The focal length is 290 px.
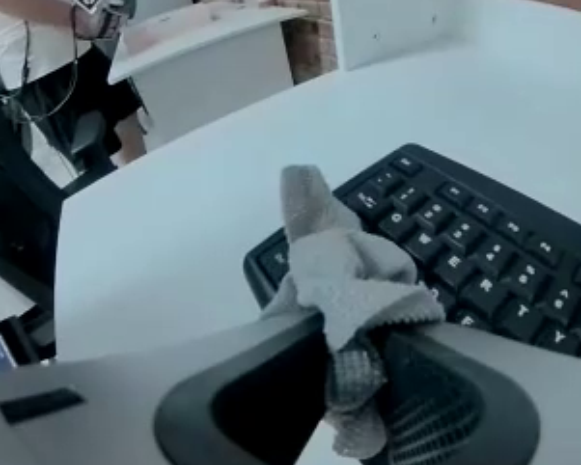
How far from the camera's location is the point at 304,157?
0.772 feet

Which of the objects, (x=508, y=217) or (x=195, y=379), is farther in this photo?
(x=508, y=217)

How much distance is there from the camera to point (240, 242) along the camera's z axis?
19.5cm

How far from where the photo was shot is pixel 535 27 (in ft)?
0.782

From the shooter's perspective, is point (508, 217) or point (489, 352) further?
point (508, 217)

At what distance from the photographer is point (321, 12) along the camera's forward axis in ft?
2.422

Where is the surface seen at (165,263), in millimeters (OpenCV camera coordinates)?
(-85, 22, 201)

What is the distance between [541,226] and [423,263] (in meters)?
0.068

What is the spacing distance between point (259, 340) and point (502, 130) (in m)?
0.249

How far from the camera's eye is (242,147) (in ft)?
0.874

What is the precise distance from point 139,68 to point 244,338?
0.845 meters

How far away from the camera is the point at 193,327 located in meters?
0.167

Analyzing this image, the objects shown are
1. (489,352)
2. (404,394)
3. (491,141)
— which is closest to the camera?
(489,352)

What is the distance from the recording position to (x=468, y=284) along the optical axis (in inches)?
4.63

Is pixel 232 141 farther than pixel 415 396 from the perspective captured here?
Yes

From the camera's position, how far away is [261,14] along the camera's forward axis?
2.714 ft

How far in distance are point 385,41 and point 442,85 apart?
0.416 feet

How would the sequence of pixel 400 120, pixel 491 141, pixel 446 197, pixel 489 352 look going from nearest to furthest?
1. pixel 489 352
2. pixel 446 197
3. pixel 491 141
4. pixel 400 120

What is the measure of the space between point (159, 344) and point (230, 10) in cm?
130.2

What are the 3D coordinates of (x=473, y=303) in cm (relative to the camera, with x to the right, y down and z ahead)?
(7.7, 3.4, 11.2)

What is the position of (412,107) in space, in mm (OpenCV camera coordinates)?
(116, -121, 248)

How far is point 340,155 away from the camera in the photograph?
0.741 feet

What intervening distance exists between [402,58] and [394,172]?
26.9 cm
